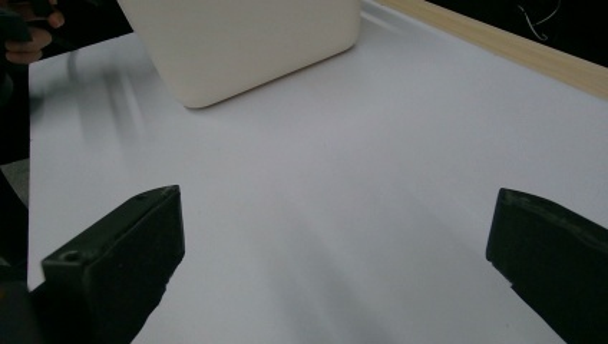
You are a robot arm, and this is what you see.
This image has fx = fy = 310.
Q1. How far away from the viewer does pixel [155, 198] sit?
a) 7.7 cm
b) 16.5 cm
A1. a

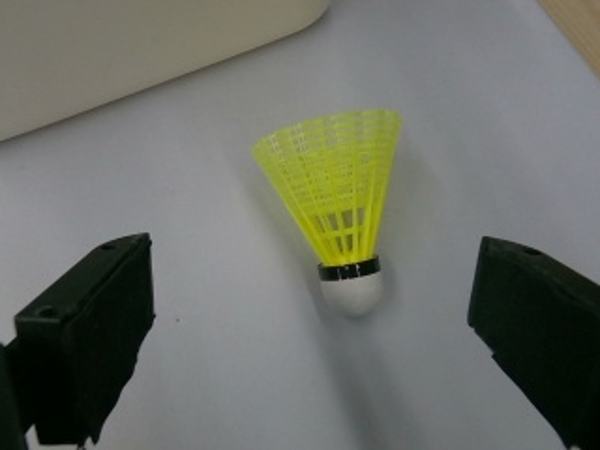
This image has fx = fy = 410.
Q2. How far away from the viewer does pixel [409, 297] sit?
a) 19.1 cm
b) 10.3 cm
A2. a

